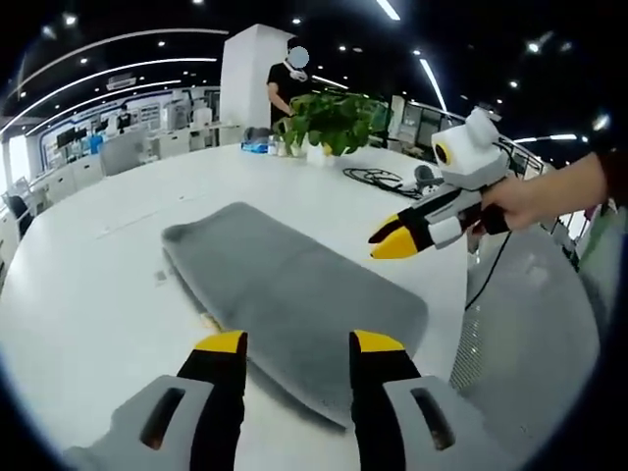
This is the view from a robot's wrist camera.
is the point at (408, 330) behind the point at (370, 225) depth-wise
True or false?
false
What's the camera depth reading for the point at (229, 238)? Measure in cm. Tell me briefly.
29.6 centimeters from the camera.
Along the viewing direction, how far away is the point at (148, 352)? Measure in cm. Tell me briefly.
Maybe 14.1 centimeters.
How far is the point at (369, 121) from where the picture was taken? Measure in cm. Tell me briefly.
Somewhere near 65.4 centimeters.
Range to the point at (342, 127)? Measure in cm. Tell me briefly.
Depth: 61.7 centimeters.
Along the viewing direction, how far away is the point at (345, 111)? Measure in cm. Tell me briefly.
59.5 centimeters.
